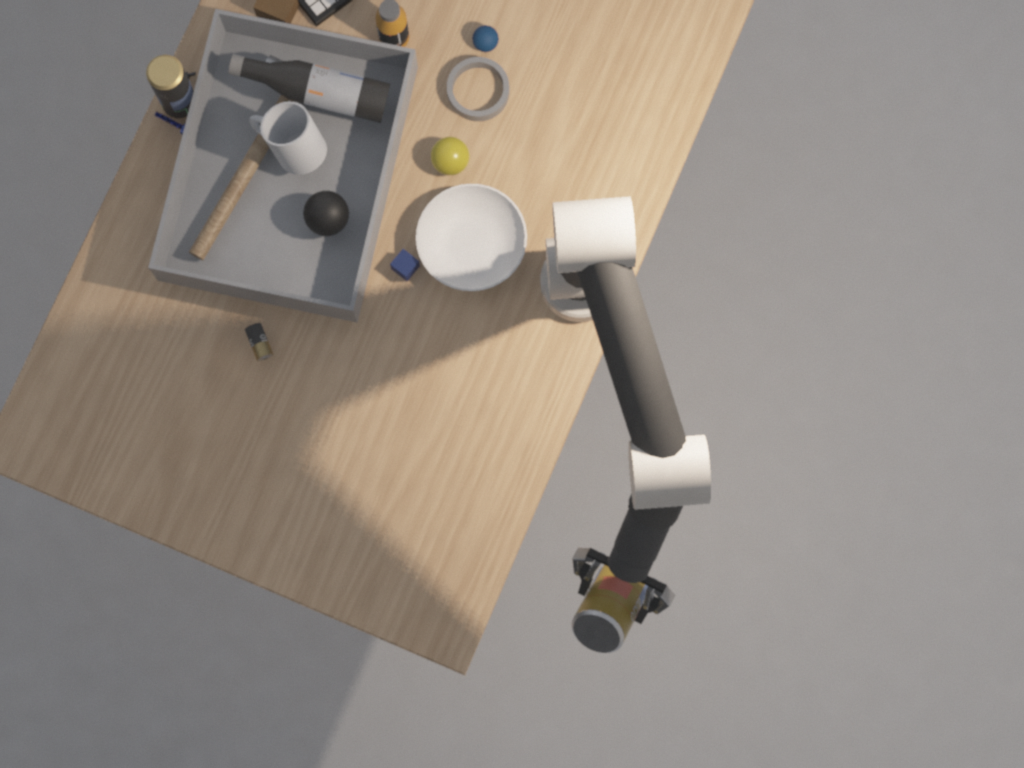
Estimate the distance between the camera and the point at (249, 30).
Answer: Measured from the camera, the point at (249, 30) is 2.99 m away.
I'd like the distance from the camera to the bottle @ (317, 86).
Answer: The bottle @ (317, 86) sits 2.91 m from the camera.
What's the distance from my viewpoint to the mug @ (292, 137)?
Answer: The range from the camera to the mug @ (292, 137) is 2.97 m.
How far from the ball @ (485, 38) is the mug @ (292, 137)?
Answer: Between the mug @ (292, 137) and the ball @ (485, 38), the distance is 0.32 m.
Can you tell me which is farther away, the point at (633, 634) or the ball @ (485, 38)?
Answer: Between the ball @ (485, 38) and the point at (633, 634), the one that lies farther from the camera is the point at (633, 634).
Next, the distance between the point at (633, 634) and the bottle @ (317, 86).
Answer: The point at (633, 634) and the bottle @ (317, 86) sit about 1.31 m from each other.
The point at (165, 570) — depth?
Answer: The point at (165, 570) has a depth from the camera of 3.76 m.
